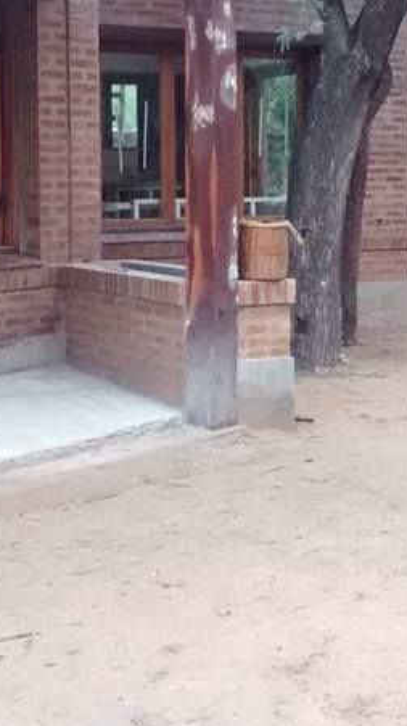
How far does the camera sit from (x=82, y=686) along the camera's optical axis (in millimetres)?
4537

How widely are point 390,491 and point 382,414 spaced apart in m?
2.17

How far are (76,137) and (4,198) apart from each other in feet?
2.31

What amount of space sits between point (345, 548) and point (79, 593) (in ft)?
4.03

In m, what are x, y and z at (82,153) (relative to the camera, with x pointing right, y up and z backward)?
(-0.90, 1.56, -9.88)

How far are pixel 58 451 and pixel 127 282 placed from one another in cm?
174

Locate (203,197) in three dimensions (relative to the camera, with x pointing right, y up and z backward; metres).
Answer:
(0.00, 0.98, -7.81)

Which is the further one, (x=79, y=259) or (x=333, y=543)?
(x=79, y=259)

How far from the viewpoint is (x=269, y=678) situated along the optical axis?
4.54 meters

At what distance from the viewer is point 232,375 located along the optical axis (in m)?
8.07

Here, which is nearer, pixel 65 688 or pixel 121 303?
pixel 65 688

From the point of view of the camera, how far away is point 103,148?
1210 cm

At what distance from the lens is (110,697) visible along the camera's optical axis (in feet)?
14.6

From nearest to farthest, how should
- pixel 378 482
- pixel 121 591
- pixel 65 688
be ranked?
pixel 65 688, pixel 121 591, pixel 378 482

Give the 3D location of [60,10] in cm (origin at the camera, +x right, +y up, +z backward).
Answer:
(-107, 260, -967)

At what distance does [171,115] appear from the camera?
12.4 m

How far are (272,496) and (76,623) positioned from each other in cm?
197

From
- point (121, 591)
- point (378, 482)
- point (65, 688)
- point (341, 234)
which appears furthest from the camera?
point (341, 234)

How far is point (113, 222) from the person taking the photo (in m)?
12.2

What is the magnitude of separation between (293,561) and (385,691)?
1475mm

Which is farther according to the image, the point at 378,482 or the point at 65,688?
the point at 378,482

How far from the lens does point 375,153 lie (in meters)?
13.4

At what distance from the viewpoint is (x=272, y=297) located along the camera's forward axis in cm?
818
